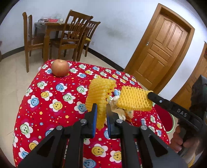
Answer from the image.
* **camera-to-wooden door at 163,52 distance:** 1.269 m
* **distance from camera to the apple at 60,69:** 0.255 m
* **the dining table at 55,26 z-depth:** 0.661 m
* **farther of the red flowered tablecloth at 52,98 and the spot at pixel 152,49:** The spot at pixel 152,49
